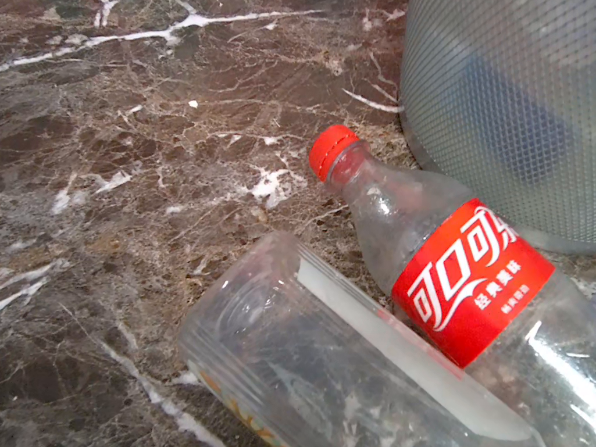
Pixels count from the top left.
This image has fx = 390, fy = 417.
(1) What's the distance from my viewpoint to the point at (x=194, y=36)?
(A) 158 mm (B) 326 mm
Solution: B
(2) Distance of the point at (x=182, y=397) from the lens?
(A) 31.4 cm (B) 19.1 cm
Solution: B
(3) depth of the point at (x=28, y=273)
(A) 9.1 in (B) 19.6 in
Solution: A
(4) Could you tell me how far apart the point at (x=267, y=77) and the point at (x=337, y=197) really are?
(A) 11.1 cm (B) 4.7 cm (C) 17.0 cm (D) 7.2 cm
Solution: A
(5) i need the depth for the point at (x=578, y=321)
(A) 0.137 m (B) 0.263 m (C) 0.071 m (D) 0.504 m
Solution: A
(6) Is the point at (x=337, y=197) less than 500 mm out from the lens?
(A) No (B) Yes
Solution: B
